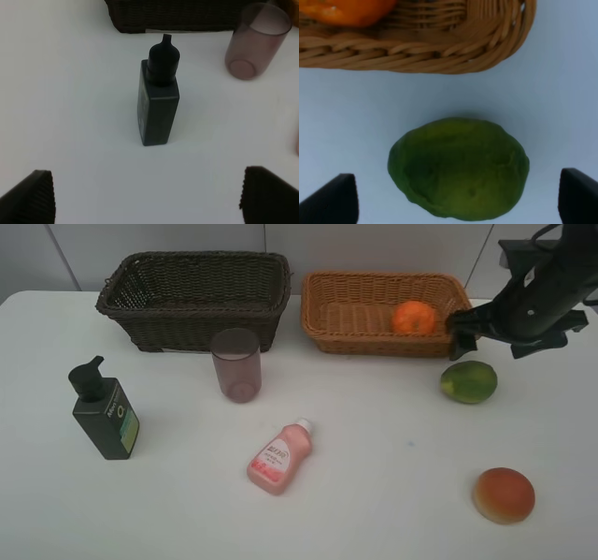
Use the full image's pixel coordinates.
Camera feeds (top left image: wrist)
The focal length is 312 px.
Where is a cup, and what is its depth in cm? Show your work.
Position in the image: (256, 41)
Edges: (236, 29), (275, 53)
Apparent size = √((275 − 236)² + (53 − 29)²) = 46 px
Physical size ≈ 6.4 cm
Distance from the camera = focal length × physical size / apparent size = 312 × 6.4 / 46 = 43.4 cm
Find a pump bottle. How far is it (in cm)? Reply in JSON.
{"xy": [158, 98], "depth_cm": 32.9}
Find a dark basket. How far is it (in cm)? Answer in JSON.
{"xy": [187, 2], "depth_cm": 48.6}
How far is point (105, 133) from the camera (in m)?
0.421
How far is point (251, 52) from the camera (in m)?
0.444
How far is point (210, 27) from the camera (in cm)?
54.3
